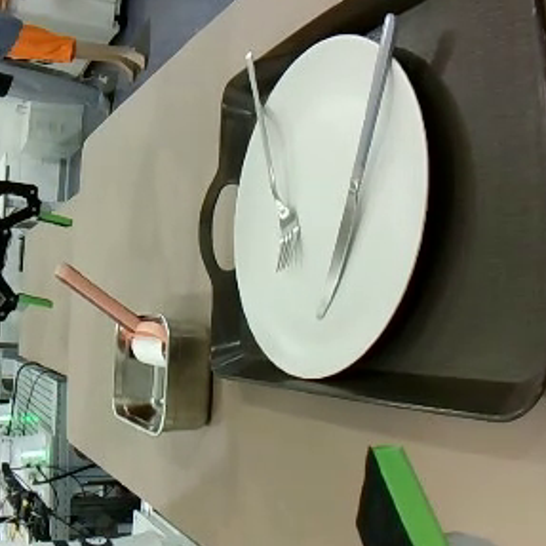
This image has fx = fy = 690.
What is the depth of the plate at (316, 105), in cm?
51.2
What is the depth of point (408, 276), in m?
0.407
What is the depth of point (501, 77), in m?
0.362
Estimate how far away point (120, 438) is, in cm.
99.0
